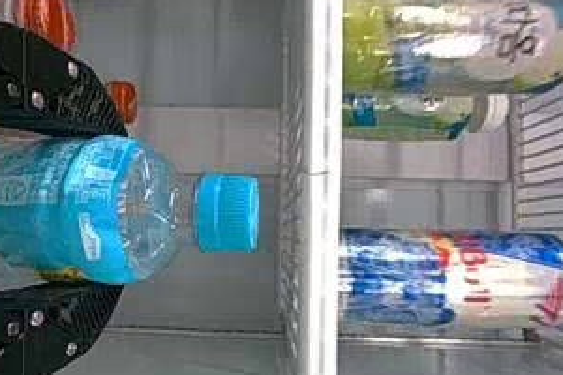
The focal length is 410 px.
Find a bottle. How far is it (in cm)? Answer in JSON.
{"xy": [76, 209], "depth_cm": 14.5}
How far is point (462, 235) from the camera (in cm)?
21.3
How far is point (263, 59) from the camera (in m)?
0.53
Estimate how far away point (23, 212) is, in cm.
14.7
